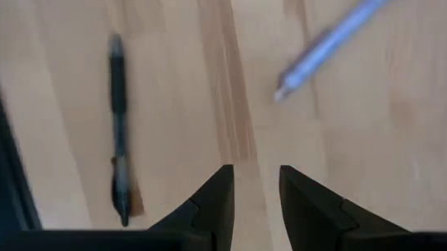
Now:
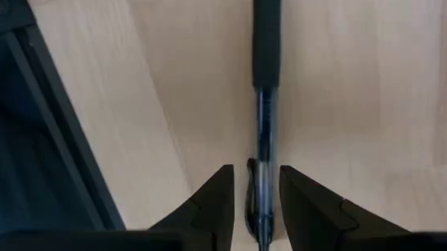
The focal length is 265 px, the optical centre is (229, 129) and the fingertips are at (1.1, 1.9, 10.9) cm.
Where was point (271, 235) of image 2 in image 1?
[129, 211]
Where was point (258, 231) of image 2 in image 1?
[119, 208]
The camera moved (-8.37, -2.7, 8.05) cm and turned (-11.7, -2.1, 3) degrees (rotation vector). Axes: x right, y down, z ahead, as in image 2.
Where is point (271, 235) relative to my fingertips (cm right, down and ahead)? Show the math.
Same point in image 1: (129, 211)
Lens distortion: small
Corrected for the turn = (129, 211) rotated by (11.7, 2.1, -3) degrees = (147, 158)
Disparity in x = 147 - 271 = -124 px
Pixels from centre = 147 - 229 = -82 px
Depth = (focal length · move right - pixels from centre · move ahead) / disparity = (265 · (-8.37) - (-82) · 8.05) / (-124) = (-2218.05 - (-660.1)) / (-124) = -1557.95 / (-124) = 12.6 cm
Right of the camera = (x - centre x) · depth / focal length = (271 - 229) · 12.6 / 265 = 2.0 cm
Down from the camera = (y - centre y) · depth / focal length = (235 - 129) · 12.6 / 265 = 5.0 cm
Offset = (right, down, depth) - fingertips = (2.0, 5.0, 12.6) - (1.1, 1.9, 10.9) = (0.9, 3.1, 1.7) cm
Between the fingers? no
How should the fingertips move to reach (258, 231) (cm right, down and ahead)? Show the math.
Same point in image 1: (119, 208)
Lens distortion: small
Corrected for the turn = (119, 208) rotated by (11.7, 2.1, -3) degrees = (137, 156)
Disparity in x = 137 - 258 = -121 px
Pixels from centre = 137 - 229 = -92 px
Depth = (focal length · move right - pixels from centre · move ahead) / disparity = (265 · (-8.37) - (-92) · 8.05) / (-121) = (-2218.05 - (-740.6)) / (-121) = -1477.45 / (-121) = 12.2 cm
Right of the camera = (x - centre x) · depth / focal length = (258 - 229) · 12.2 / 265 = 1.3 cm
Down from the camera = (y - centre y) · depth / focal length = (231 - 129) · 12.2 / 265 = 4.7 cm
Offset = (right, down, depth) - fingertips = (1.3, 4.7, 12.2) - (1.1, 1.9, 10.9) = (0.2, 2.8, 1.3) cm
Between the fingers? no
